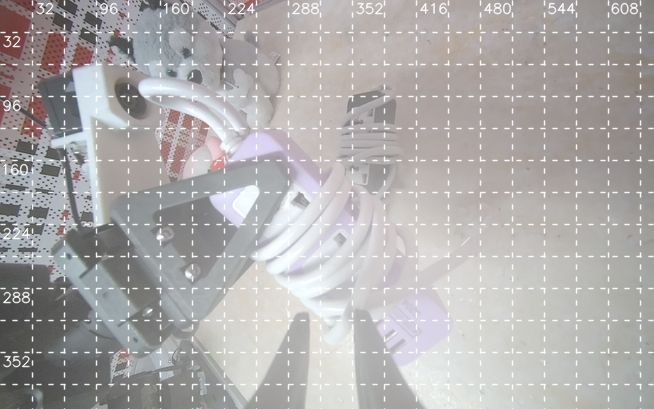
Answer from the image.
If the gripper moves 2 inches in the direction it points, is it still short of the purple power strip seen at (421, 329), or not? Nope.
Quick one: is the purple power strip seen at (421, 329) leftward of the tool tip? Nope.
